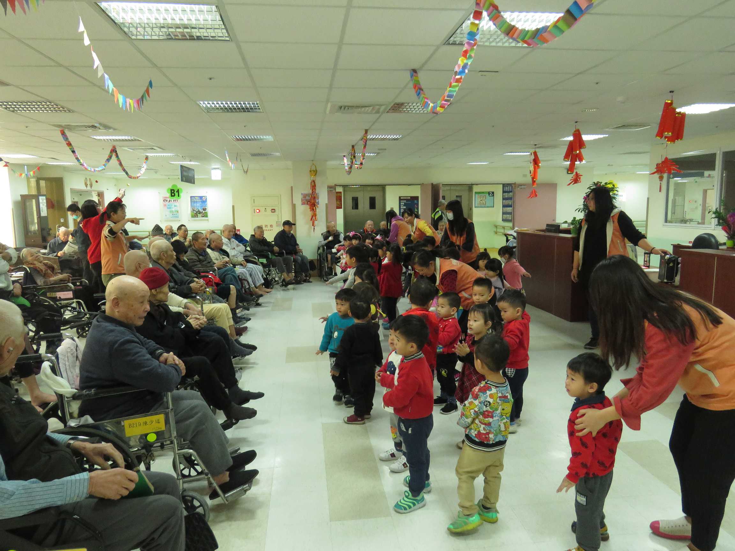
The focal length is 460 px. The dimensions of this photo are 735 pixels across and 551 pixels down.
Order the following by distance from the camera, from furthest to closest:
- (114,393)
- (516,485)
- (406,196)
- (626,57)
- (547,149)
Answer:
(406,196) > (547,149) > (626,57) > (516,485) > (114,393)

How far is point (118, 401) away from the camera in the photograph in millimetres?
2230

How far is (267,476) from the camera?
2.72 metres

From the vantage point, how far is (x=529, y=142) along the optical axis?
32.1 ft

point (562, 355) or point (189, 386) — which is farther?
point (562, 355)

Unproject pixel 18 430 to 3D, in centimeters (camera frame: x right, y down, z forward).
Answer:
(-116, 52, 152)

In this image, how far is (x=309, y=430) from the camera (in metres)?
3.31

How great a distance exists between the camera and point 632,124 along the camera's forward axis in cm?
777

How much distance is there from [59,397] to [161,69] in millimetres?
3282

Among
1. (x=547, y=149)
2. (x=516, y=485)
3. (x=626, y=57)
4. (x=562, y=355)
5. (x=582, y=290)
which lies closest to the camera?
(x=516, y=485)

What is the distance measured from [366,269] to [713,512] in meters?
3.46

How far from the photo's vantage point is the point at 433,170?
1611 centimetres

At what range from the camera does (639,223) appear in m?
19.1

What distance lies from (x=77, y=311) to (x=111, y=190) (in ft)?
56.1

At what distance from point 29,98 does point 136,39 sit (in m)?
2.86

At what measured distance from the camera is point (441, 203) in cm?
765

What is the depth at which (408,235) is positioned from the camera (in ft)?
24.7

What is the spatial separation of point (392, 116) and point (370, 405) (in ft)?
15.2

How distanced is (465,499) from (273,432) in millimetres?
1601

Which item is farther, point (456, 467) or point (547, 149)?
point (547, 149)

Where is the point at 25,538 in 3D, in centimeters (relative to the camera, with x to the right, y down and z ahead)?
(-108, 83, 144)

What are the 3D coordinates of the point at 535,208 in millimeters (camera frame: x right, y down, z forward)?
(6159, -2455, 16781)

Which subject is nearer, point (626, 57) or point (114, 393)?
point (114, 393)
